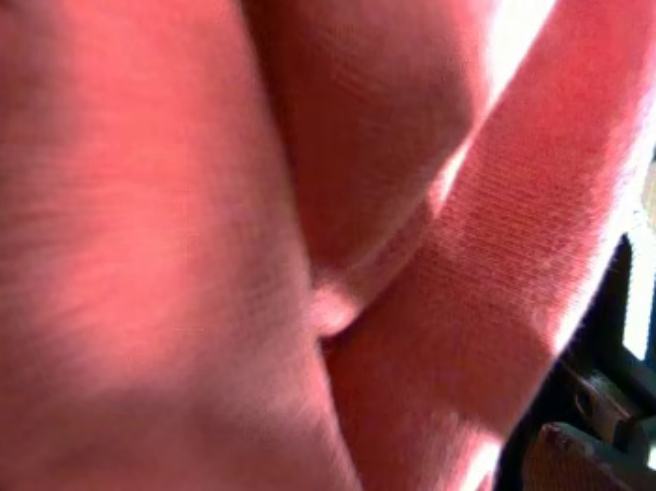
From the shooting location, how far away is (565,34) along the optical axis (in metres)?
0.11

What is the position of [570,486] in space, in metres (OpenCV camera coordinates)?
(0.033, 0.034, 0.090)

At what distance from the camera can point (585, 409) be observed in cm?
14.5

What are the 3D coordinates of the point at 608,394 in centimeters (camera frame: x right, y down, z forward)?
(6.0, 3.2, 14.0)

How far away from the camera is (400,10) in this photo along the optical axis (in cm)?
8.3

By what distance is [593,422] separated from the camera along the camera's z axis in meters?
0.14

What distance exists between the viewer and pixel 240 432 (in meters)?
0.09

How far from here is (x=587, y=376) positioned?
0.480ft

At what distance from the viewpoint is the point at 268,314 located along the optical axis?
89mm

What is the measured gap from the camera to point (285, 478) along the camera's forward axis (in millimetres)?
93

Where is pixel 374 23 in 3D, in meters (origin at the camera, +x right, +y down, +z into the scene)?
(0.006, -0.030, 0.083)

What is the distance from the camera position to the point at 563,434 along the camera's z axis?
0.306 ft
